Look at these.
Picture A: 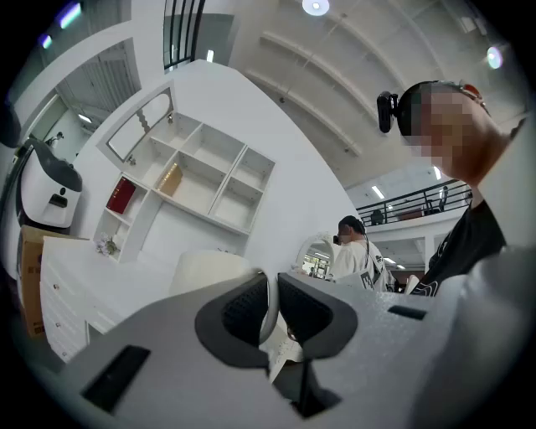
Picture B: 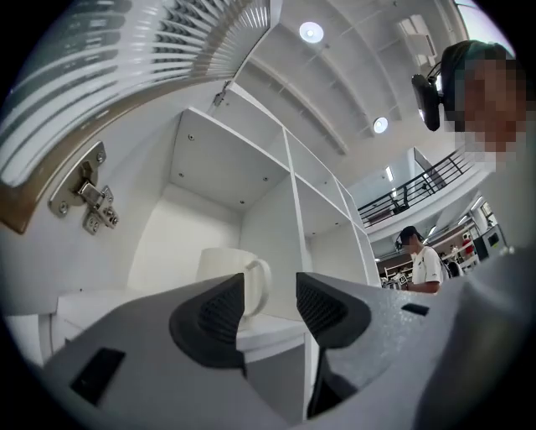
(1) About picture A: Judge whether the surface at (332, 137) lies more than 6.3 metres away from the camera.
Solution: nope
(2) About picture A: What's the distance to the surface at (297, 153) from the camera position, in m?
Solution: 1.45 metres
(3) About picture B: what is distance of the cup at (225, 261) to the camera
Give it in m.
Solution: 0.14 metres
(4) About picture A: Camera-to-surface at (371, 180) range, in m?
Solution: 3.96 metres
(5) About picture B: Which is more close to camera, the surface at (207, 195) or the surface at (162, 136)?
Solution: the surface at (162, 136)
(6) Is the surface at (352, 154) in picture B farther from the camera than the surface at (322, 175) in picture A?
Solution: yep
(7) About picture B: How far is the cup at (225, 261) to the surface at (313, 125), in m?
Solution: 4.73 metres
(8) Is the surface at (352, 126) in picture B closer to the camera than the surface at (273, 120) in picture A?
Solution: nope
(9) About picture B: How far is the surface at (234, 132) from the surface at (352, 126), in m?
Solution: 4.68 metres
